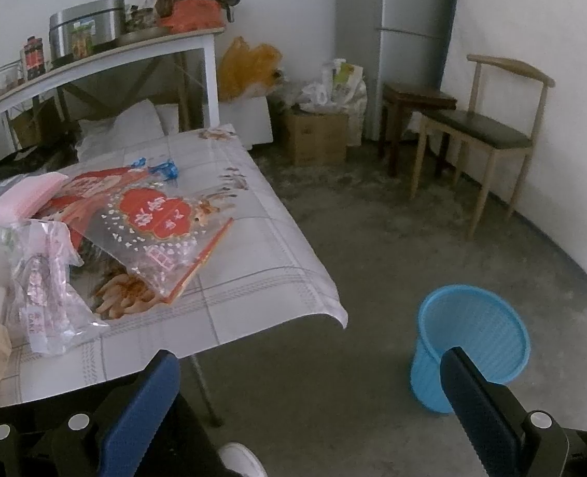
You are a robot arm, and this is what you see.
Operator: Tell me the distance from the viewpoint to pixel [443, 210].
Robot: It's 123.2 cm away.
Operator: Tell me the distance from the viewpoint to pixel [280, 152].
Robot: It's 171.2 cm away.
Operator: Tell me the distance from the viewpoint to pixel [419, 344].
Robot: It's 54.9 cm away.
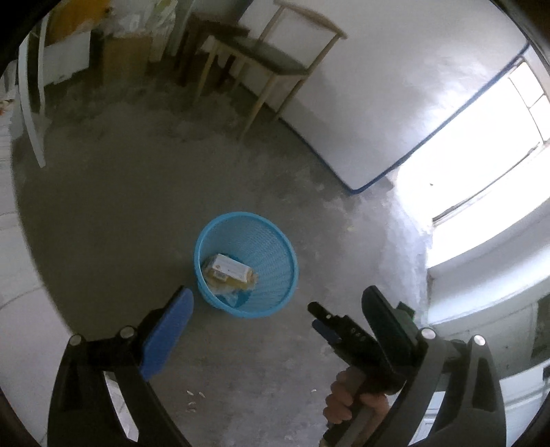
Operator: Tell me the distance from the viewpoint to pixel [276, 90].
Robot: It's 102.6 cm away.
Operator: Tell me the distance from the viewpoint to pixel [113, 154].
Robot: It's 56.3 cm away.
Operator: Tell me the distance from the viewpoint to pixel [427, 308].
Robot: It's 114.8 cm away.
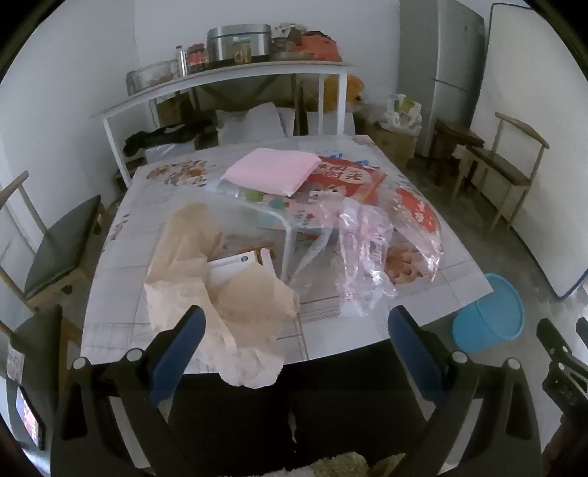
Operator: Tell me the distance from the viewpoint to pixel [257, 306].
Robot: It's 19.0 cm away.
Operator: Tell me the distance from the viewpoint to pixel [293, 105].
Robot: It's 131.9 cm away.
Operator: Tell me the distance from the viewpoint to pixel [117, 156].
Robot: It's 78.1 cm away.
